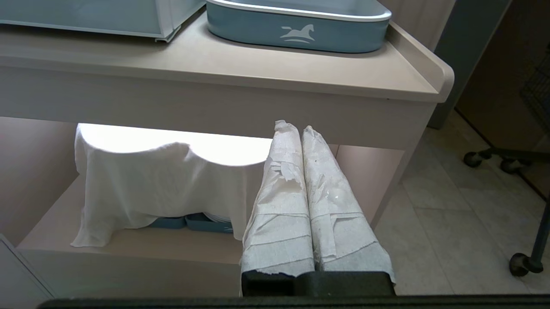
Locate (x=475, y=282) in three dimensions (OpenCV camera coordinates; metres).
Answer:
(0.843, 0.525, 1.144)

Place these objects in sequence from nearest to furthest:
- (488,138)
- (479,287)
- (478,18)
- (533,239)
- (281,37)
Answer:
(281,37)
(479,287)
(533,239)
(478,18)
(488,138)

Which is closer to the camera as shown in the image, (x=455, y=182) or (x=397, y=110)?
(x=397, y=110)

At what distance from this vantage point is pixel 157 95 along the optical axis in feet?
1.296

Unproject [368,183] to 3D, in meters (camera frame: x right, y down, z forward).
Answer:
(0.202, 0.058, 0.593)

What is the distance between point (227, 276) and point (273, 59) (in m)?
0.573

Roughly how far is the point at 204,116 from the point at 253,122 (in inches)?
2.96

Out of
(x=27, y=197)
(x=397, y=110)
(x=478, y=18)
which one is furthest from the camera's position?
(x=478, y=18)

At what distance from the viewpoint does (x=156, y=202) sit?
0.684 meters

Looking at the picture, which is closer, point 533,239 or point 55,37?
point 55,37

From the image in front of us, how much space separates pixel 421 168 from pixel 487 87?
0.876 meters

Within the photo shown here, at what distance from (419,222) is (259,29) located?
4.145ft

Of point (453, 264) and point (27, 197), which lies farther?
point (453, 264)

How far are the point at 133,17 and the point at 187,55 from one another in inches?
3.61

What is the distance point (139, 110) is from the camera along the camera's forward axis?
41.6 cm

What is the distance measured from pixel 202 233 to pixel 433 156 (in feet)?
5.031

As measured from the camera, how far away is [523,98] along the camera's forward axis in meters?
1.421

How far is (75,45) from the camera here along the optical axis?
399mm

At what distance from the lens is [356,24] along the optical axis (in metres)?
0.444

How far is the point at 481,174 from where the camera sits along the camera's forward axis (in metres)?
1.611

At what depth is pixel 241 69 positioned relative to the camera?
1.251 feet

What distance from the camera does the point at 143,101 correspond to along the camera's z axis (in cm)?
40.4

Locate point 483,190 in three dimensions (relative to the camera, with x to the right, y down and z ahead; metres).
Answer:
(1.169, 0.188, 1.522)
